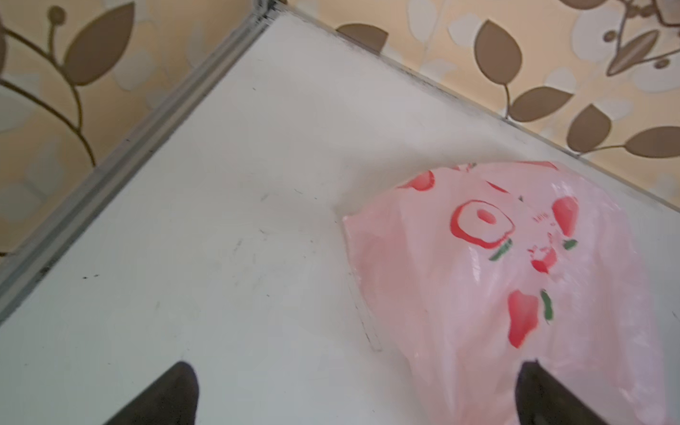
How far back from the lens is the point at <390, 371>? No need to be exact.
36 cm.
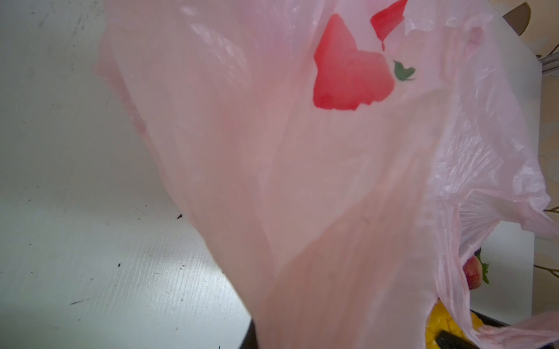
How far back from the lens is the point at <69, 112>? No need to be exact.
16 cm.
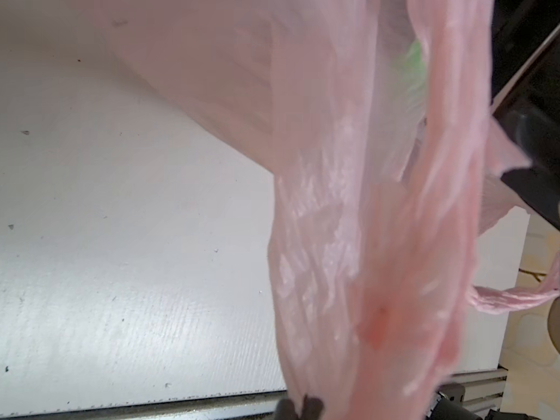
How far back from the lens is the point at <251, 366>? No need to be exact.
29 cm.
